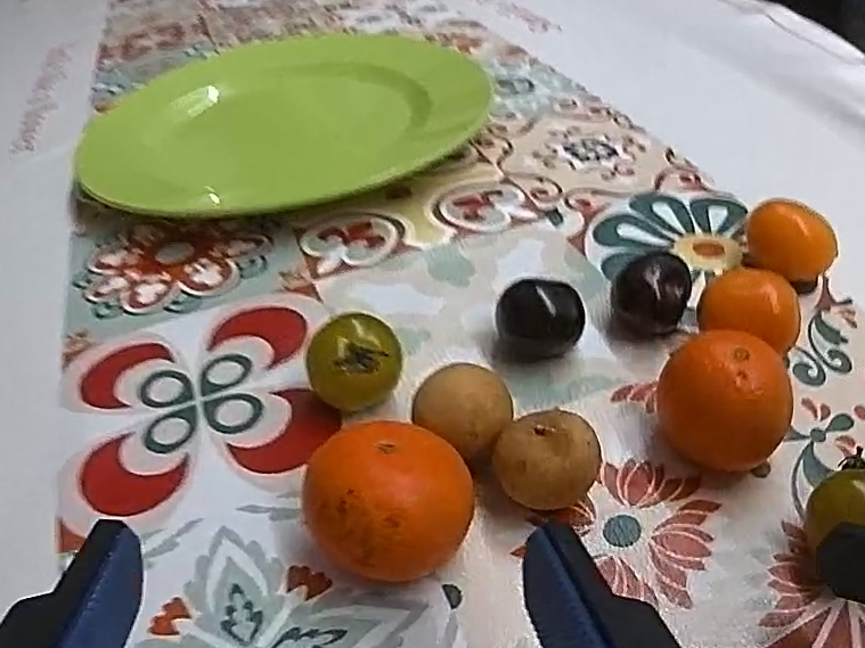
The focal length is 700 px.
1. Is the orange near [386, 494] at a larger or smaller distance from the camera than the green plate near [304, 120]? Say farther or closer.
closer
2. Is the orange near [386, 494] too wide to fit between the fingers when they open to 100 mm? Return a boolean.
false
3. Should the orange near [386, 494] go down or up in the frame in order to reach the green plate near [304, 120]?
up
